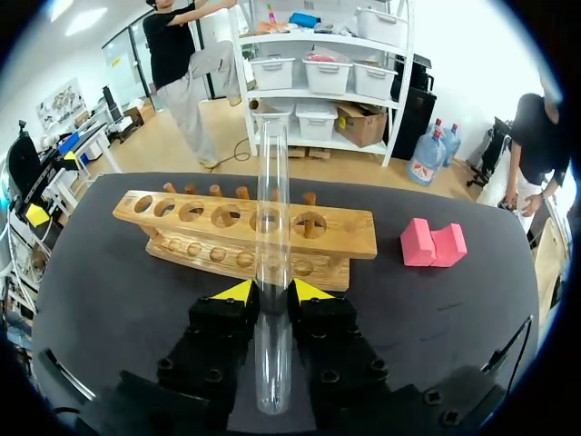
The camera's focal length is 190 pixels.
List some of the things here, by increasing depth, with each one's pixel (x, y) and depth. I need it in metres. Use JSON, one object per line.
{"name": "wooden test tube rack", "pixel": [214, 234], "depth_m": 0.124}
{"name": "pink block", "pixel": [418, 244], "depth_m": 0.160}
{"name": "white plastic storage bin", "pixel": [371, 81], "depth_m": 0.913}
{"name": "white plastic storage bin", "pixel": [323, 77], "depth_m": 0.945}
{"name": "white plastic storage bin", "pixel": [270, 74], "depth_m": 1.022}
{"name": "blue water jug", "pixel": [429, 155], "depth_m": 1.080}
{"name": "white metal shelf", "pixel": [300, 89], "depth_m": 1.099}
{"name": "cardboard box", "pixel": [365, 125], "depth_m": 1.181}
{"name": "white plastic storage bin", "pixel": [317, 119], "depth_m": 1.257}
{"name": "white plastic storage bin", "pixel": [282, 111], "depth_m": 1.321}
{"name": "white metal shelf", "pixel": [338, 142], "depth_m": 1.390}

